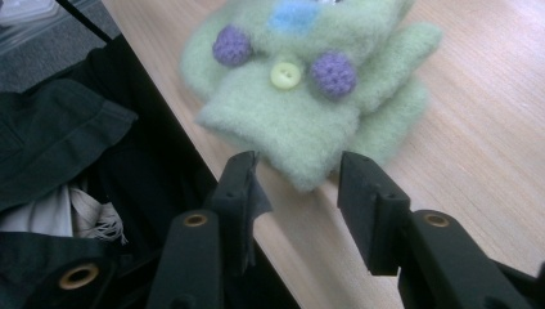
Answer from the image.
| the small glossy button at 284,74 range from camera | 10.2 centimetres |
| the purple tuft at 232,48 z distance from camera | 10.8 centimetres |
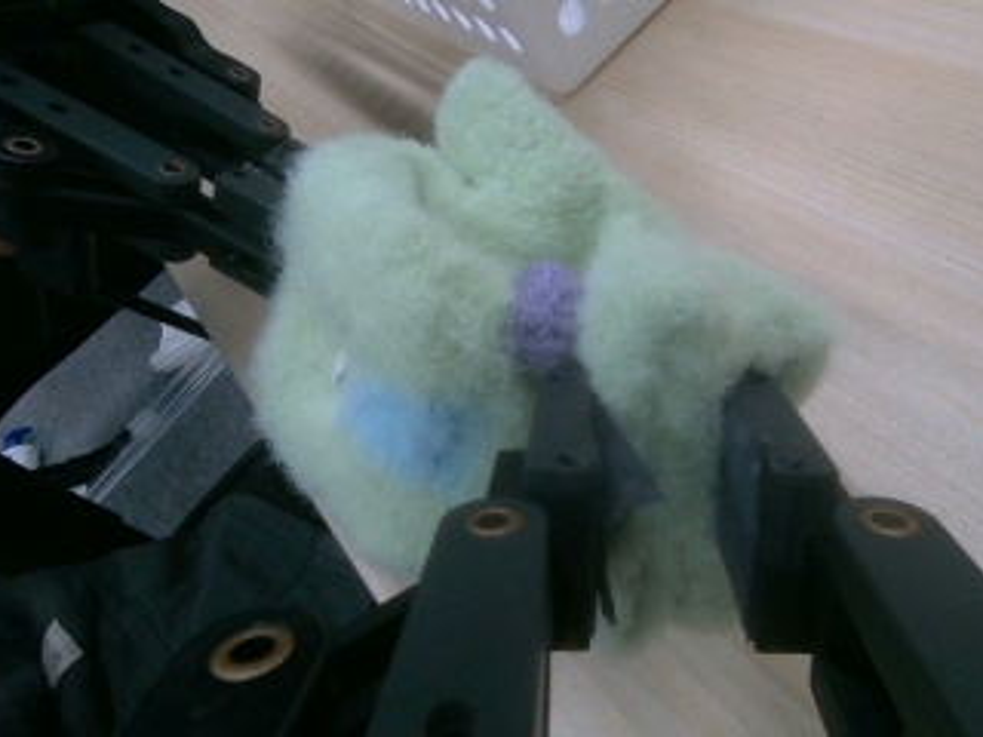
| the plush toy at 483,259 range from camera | 9.6 centimetres |
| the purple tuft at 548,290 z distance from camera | 9.2 centimetres |
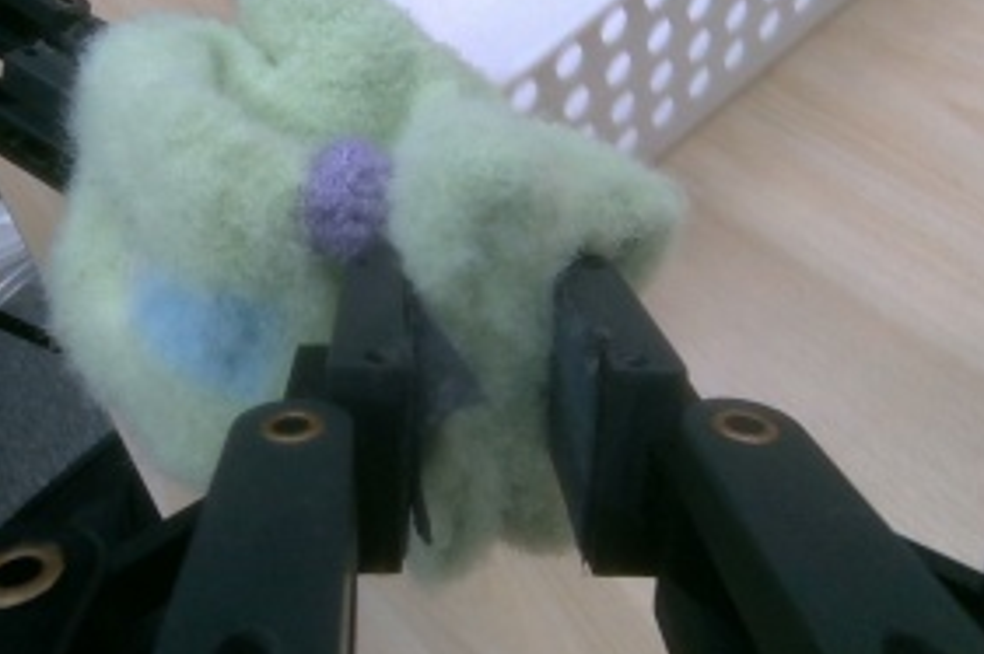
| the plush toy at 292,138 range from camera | 9.8 centimetres |
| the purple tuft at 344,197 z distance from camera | 9.1 centimetres |
